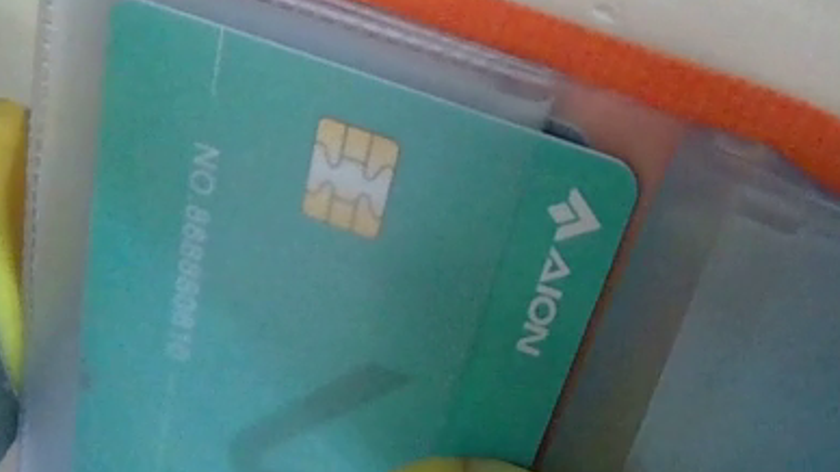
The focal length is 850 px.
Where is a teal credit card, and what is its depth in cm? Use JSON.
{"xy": [349, 271], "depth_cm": 8.5}
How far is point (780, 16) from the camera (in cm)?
7.2
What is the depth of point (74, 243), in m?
0.095
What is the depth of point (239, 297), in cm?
9.0
